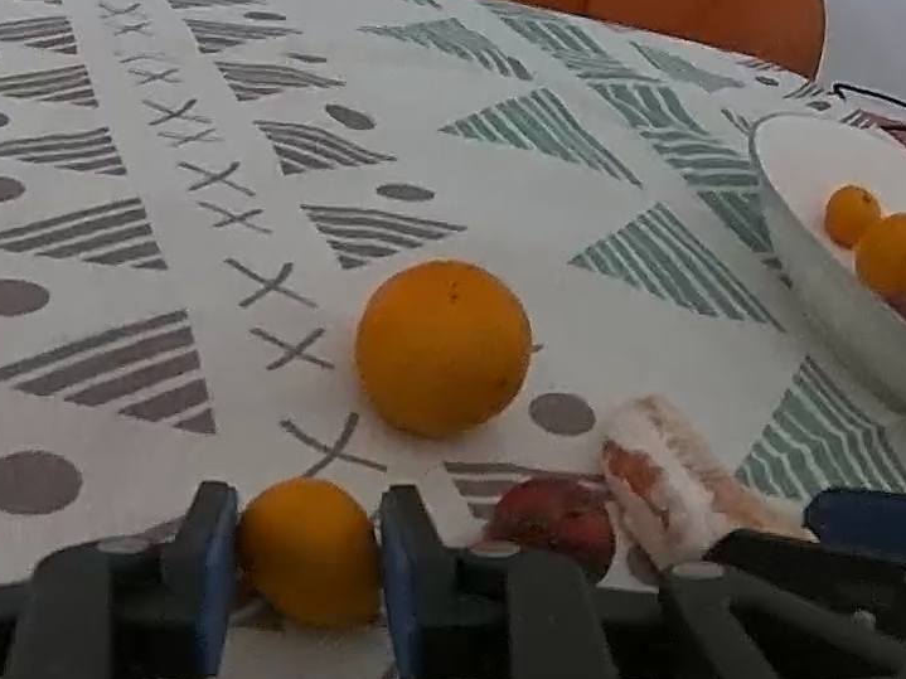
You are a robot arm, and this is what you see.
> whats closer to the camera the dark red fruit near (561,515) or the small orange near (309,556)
The small orange
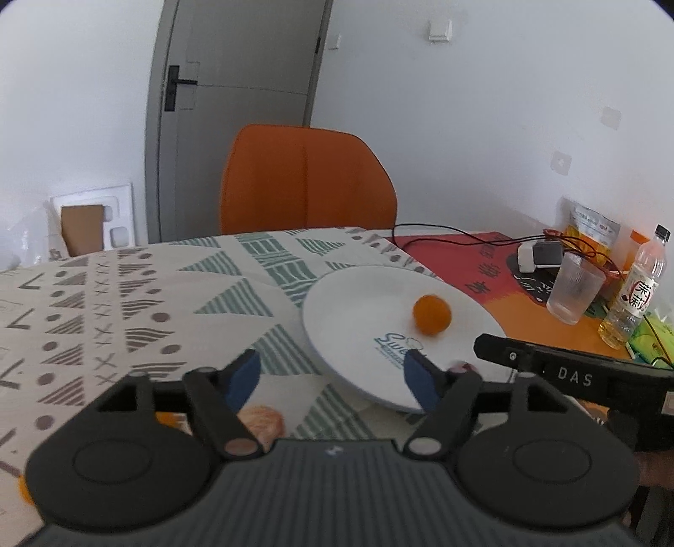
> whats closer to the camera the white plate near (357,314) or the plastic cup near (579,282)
The white plate
